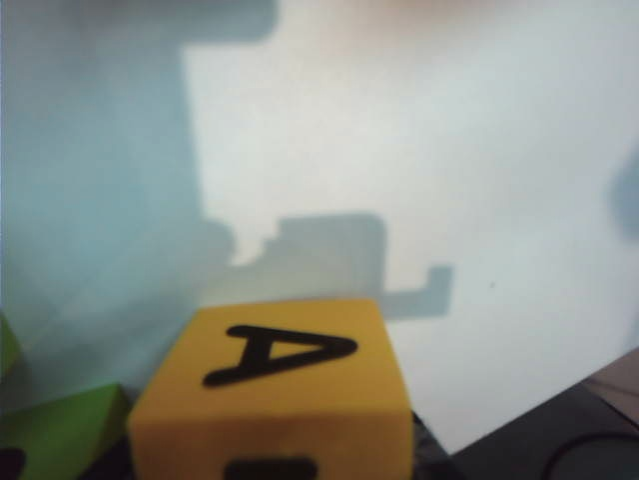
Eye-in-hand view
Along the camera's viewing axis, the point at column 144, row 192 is 112 mm out.
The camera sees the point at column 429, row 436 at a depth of 84 mm.
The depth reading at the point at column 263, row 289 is 129 mm.
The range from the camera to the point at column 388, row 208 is 126 mm.
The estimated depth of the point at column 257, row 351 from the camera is 97 mm.
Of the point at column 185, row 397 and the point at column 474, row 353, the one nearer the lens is the point at column 185, row 397.
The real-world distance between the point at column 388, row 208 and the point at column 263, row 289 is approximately 42 mm.
